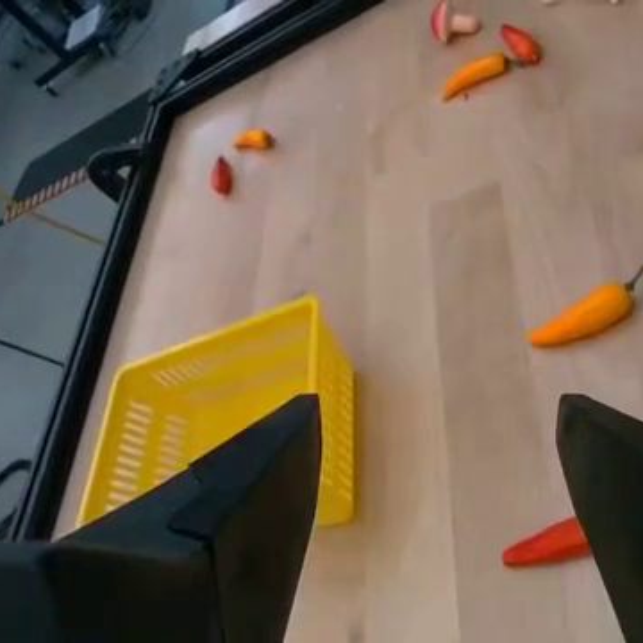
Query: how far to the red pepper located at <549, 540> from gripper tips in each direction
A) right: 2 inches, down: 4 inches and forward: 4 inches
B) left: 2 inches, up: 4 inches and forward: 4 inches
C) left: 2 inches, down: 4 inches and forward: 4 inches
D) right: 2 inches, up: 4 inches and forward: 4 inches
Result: A
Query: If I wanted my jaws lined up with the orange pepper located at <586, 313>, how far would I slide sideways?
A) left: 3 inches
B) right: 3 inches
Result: B
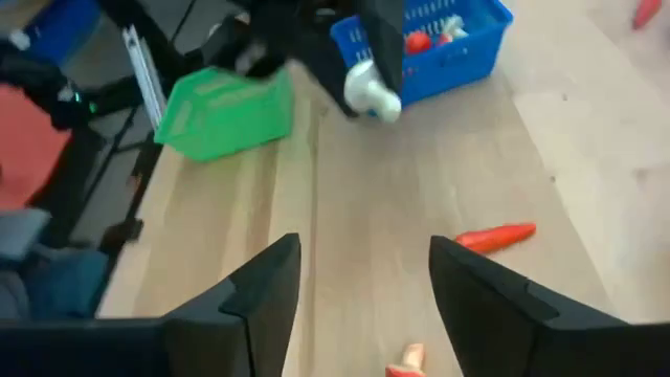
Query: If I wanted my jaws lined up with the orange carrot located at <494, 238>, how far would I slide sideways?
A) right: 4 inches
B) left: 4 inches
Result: A
